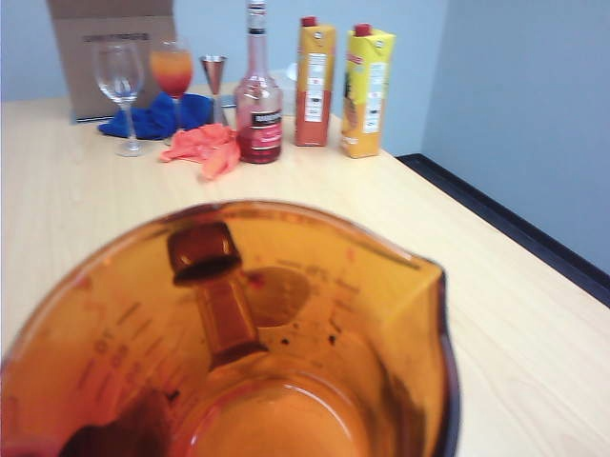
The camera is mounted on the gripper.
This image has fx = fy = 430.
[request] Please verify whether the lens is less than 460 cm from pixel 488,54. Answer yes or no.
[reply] yes
